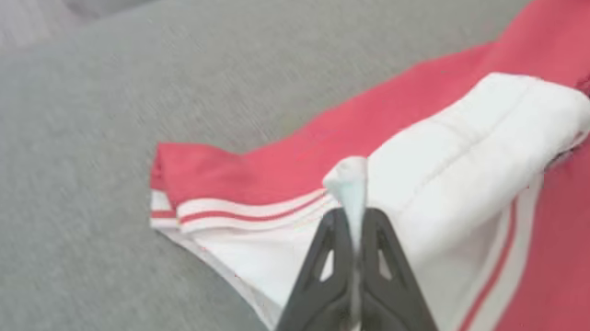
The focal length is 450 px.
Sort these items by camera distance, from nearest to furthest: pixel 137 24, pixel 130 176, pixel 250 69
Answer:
pixel 130 176 < pixel 250 69 < pixel 137 24

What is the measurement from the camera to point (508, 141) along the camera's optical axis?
0.136 metres

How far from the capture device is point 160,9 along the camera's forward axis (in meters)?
0.321

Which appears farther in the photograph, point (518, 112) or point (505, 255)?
point (505, 255)

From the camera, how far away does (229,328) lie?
0.593 ft

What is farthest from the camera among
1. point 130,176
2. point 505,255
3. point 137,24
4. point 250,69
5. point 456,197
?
point 137,24

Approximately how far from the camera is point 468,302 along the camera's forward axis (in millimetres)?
167

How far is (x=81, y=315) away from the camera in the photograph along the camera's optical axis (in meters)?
0.187

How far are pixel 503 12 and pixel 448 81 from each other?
10.7cm

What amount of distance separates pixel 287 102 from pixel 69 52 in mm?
144

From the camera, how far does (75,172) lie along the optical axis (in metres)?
0.230

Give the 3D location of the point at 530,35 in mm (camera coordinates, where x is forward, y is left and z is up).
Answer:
(233, -128, 71)

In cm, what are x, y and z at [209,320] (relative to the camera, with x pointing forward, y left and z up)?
(18.3, 3.4, -6.3)

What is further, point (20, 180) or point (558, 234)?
point (20, 180)

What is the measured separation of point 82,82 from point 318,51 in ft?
0.447

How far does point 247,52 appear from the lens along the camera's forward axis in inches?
11.00

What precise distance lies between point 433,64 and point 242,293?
0.152 metres

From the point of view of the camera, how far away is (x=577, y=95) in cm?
14.9

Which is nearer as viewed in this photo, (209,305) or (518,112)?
(518,112)

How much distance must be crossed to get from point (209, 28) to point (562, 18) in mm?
213

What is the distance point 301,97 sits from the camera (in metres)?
0.252

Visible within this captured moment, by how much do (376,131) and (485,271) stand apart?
0.081 m

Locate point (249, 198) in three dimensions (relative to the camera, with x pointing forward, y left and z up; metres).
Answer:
(0.192, 0.018, -0.014)
